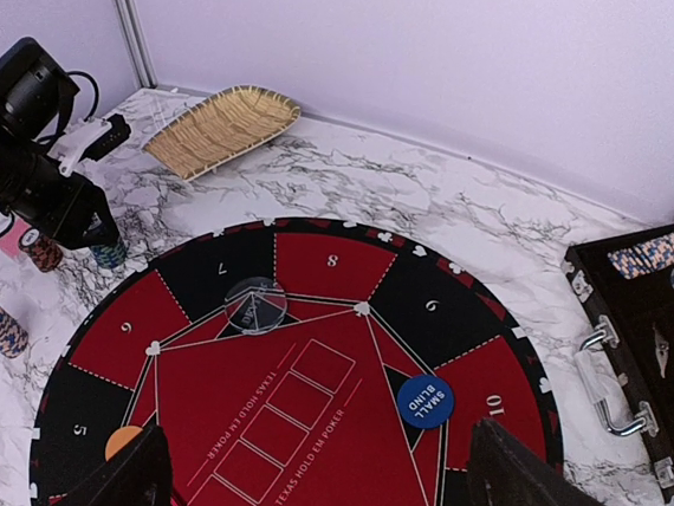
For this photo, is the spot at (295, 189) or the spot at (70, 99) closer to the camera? The spot at (70, 99)
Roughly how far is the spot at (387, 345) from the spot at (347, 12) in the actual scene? About 42.1 cm
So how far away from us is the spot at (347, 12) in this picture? About 47.9 cm
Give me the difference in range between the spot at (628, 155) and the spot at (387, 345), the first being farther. About 6.3 cm
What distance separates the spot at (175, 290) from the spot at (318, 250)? About 15.7 cm
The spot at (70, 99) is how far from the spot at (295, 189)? About 28.7 cm
